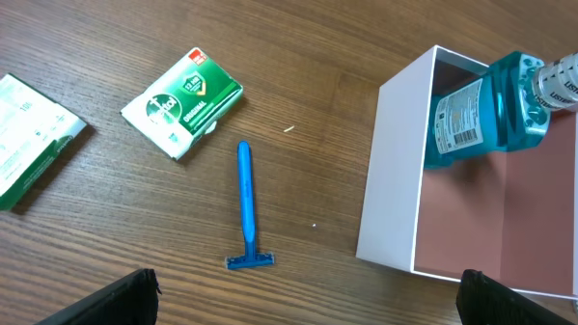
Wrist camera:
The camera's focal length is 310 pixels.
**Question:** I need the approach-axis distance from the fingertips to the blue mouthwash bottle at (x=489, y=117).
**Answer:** Still 18.1 centimetres.

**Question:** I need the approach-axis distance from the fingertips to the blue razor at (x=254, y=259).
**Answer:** Still 14.5 centimetres.

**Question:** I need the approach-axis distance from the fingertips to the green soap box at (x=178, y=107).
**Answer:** Still 18.5 centimetres.

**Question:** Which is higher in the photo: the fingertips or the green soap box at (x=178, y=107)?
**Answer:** In the photo, the green soap box at (x=178, y=107) appears higher than the fingertips.

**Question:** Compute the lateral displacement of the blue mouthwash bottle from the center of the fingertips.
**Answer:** Roughly 14.9 centimetres right for the blue mouthwash bottle.

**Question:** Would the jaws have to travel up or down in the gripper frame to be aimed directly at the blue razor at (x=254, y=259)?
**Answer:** Shift down.

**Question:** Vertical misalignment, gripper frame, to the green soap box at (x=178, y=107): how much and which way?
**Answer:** Around 0.8 centimetres up, I think.

